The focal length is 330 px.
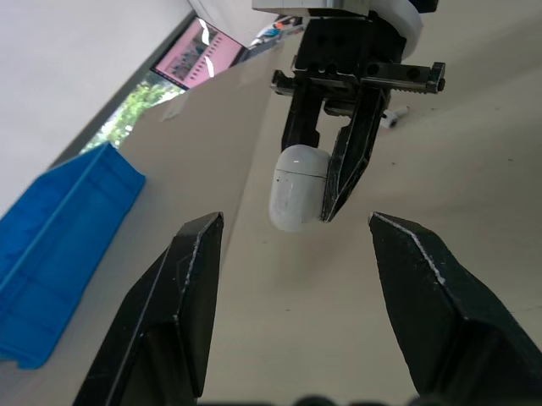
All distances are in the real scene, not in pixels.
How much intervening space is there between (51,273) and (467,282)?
0.45 metres

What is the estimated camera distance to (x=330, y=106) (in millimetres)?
222

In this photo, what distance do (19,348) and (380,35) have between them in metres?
0.43

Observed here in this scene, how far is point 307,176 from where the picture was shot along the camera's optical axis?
0.19m

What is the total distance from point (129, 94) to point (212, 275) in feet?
3.34

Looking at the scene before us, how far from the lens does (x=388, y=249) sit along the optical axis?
0.09 meters

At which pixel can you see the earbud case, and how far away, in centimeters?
(295, 185), 18.7 centimeters

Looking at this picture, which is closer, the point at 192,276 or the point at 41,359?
the point at 192,276

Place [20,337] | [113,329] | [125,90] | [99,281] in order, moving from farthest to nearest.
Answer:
[125,90]
[99,281]
[20,337]
[113,329]

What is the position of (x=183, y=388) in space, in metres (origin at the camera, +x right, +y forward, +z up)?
(-0.018, 0.067, -0.038)

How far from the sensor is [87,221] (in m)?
0.44

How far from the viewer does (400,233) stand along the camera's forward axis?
0.269ft

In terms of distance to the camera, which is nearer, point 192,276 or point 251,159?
point 192,276

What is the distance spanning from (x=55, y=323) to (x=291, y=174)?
35.5cm

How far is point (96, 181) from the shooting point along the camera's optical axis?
1.530 ft

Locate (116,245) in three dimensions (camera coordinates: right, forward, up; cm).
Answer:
(-21.2, 45.6, -6.0)

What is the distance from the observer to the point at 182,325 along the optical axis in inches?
2.40

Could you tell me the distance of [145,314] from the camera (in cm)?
6.1
